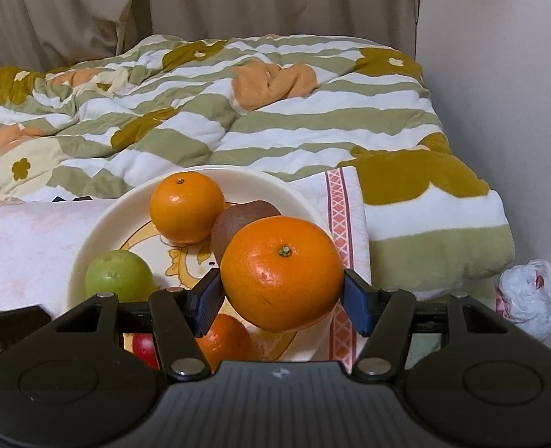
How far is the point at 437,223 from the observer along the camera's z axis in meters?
0.352

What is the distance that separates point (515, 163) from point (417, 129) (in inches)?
9.67

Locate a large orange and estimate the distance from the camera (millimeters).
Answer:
(281, 274), 118 millimeters

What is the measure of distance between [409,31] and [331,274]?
1210mm

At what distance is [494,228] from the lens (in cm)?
33.6

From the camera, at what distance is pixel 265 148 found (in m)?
0.623

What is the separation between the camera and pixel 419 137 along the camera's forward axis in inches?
21.82

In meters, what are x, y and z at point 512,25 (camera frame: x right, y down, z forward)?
(0.497, -0.401, 0.422)

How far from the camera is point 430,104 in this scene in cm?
65.3

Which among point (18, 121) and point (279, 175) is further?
point (18, 121)

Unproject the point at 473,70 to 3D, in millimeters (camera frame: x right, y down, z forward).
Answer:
(515, -386, 633)

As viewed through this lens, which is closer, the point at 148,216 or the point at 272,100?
the point at 148,216

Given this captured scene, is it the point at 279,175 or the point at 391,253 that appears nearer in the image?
the point at 391,253

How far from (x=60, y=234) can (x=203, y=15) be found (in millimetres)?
1202

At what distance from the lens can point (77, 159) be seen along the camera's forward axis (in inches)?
25.65

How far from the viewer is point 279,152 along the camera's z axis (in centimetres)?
59.3

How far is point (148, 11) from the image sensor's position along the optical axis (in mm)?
1023

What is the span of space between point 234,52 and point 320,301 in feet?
3.210
